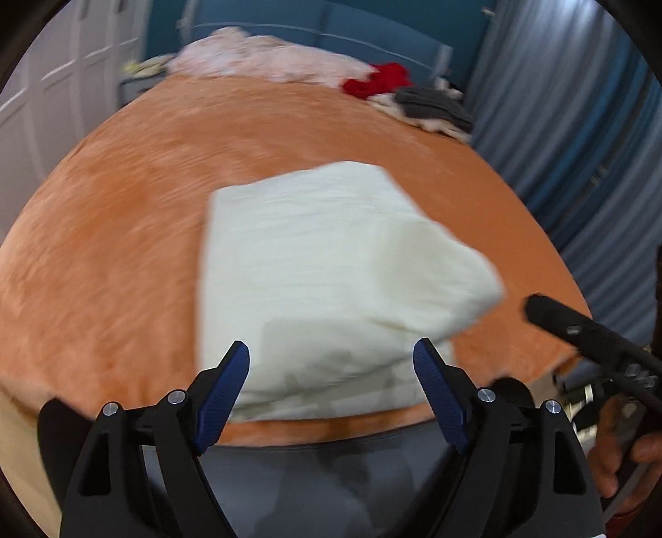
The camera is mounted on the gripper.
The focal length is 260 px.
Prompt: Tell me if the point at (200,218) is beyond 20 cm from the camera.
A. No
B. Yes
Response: B

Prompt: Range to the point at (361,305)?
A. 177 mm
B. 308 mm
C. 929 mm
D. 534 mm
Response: A

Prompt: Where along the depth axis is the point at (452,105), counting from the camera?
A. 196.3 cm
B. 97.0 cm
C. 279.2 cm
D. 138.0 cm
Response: B

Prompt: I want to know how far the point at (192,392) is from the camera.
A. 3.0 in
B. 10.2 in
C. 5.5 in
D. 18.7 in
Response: A

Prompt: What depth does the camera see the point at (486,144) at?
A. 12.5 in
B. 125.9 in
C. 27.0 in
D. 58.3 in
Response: D

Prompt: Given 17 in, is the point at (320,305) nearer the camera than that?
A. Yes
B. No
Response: A

